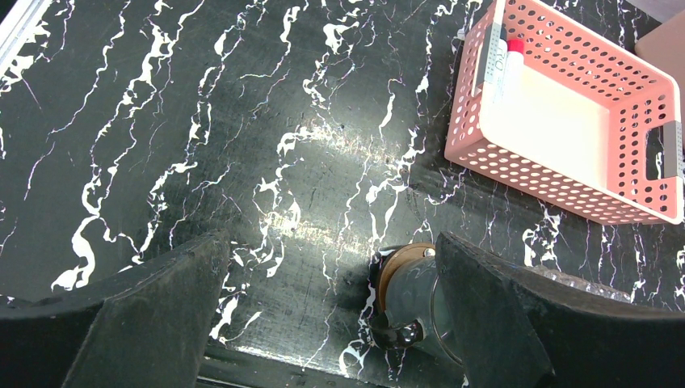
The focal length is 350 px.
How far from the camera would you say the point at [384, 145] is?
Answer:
Somewhere near 15.8 inches.
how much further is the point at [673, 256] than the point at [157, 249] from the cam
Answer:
Depth difference is 8.1 inches.
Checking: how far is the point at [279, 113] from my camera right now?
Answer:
Close to 14.5 inches.
